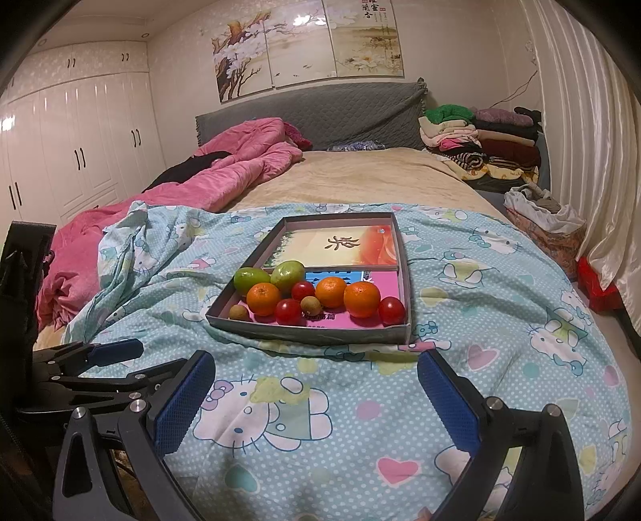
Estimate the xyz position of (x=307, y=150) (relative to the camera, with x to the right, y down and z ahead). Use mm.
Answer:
(-86, -1083, 1841)

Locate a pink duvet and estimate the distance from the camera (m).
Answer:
(224,168), 0.860 m

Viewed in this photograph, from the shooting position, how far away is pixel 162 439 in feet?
0.181

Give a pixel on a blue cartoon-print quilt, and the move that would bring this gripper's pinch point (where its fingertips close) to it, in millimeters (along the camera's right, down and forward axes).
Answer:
(501,305), offset (224, -7, 112)

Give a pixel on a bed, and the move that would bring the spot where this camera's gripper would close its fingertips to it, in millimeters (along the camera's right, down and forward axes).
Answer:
(361, 176), offset (160, -426, 726)

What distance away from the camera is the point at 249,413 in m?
0.193

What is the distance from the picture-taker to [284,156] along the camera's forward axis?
4.064 feet

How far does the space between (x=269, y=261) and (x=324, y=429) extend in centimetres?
27.4

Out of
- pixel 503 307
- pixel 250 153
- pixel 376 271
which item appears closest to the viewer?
pixel 503 307

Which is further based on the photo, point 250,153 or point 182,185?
point 250,153

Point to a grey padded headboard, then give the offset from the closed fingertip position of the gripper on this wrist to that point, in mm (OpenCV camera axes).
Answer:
(321, 116), offset (23, -1408, 1598)

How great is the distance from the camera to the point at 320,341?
235mm

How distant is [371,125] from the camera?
167.3cm

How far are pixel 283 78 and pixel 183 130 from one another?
4.030 ft

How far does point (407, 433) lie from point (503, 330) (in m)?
0.170

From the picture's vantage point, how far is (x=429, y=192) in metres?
0.648

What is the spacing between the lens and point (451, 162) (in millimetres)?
1238

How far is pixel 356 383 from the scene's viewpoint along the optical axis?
0.697 feet

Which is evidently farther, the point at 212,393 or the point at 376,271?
the point at 376,271

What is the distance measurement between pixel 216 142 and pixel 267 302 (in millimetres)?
1927

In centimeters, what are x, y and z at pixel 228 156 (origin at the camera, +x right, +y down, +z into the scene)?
(-54.8, -76.7, 130.2)
